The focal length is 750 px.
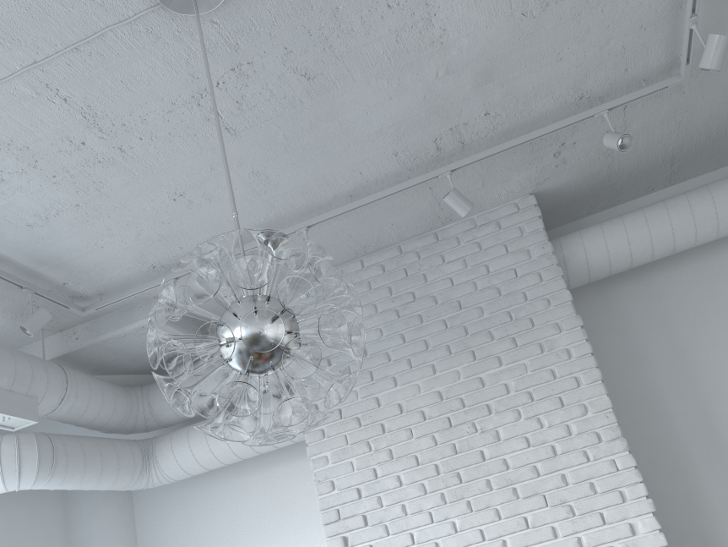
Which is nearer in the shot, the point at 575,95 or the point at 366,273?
the point at 575,95

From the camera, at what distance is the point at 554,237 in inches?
189

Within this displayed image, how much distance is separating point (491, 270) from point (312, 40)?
1874mm

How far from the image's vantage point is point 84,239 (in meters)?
3.66

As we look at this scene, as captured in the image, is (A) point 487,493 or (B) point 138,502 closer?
(A) point 487,493

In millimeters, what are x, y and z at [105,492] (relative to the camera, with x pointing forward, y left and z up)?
(5007, 1736, -1472)

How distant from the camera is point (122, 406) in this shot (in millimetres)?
4643

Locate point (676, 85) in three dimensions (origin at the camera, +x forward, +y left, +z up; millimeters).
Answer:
(3533, -1463, 879)

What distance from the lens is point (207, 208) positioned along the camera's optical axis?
3.67m

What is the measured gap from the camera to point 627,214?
4.25 metres

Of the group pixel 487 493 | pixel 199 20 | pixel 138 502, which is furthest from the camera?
pixel 138 502

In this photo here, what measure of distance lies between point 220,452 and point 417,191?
199cm

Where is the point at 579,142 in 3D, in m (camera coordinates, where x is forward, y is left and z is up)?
(3.95, -1.13, 0.69)

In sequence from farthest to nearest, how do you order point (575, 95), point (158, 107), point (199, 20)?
point (575, 95)
point (158, 107)
point (199, 20)

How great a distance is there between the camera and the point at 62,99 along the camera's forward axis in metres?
2.80

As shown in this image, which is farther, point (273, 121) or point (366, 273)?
point (366, 273)

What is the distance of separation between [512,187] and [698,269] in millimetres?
1266

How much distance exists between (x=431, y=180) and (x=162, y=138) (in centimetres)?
135

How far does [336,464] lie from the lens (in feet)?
13.6

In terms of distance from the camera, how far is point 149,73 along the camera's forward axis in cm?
279

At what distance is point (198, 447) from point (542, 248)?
2.37 meters

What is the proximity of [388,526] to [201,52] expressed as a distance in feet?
8.36

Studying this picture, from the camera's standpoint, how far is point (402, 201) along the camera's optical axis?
4.06 metres
